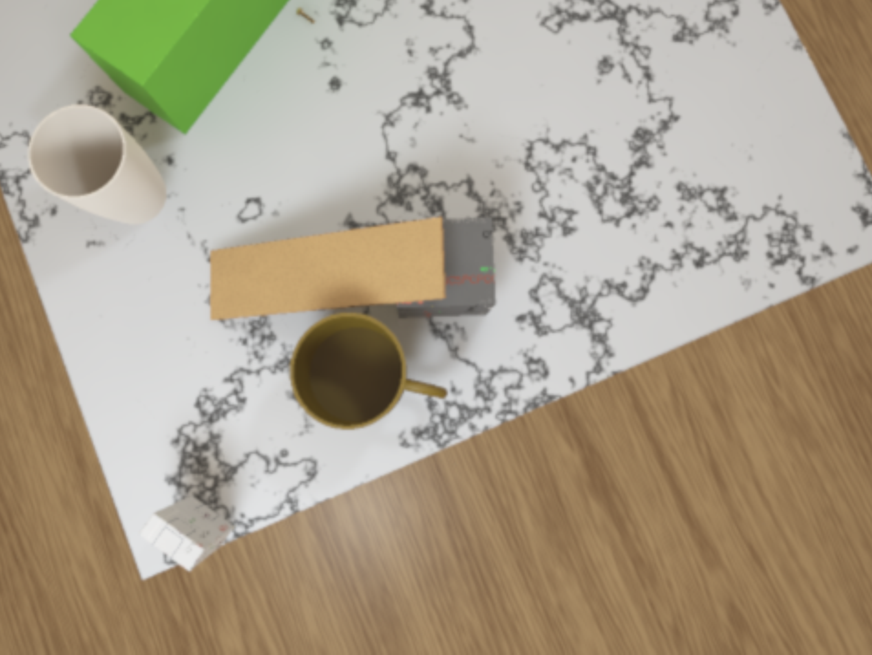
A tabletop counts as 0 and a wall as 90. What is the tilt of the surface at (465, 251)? 0 deg
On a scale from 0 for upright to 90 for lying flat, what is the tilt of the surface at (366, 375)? 90 deg
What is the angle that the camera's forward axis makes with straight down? 6 deg
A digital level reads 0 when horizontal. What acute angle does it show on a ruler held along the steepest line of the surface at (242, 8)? 90 deg
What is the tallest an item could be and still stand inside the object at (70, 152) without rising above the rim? 4.6 inches
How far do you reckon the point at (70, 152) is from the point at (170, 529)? 12.8 inches
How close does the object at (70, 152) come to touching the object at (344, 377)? 7.4 inches
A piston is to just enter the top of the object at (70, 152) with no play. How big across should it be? 2.9 inches
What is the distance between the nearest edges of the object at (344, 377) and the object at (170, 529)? 5.0 inches
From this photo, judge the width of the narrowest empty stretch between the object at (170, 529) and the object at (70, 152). 9.7 inches
